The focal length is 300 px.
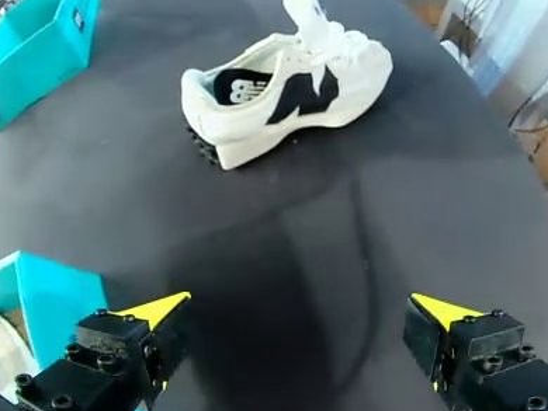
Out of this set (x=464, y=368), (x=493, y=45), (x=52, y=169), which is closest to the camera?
(x=464, y=368)

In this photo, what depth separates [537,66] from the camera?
0.444 metres

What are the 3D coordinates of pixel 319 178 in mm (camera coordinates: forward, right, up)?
(355, 55, 32)

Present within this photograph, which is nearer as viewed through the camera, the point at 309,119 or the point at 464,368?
the point at 464,368

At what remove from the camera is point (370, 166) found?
355 millimetres

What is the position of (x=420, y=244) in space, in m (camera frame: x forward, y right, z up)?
(0.319, 0.172, -0.049)

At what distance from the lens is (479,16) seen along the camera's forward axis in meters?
0.798

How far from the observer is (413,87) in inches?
15.41

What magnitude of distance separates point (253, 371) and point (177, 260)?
0.502ft

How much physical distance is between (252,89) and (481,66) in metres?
0.690

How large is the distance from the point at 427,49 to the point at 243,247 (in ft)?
1.466

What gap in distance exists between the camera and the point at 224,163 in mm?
354

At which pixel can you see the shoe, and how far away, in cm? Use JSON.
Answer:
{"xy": [283, 96], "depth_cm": 29.8}

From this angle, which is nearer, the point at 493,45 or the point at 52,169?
the point at 52,169

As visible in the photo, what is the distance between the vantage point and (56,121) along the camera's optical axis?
16.89 inches

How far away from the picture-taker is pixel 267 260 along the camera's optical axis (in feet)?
1.079

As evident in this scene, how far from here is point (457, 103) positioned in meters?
0.378

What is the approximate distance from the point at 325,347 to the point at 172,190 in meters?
0.262
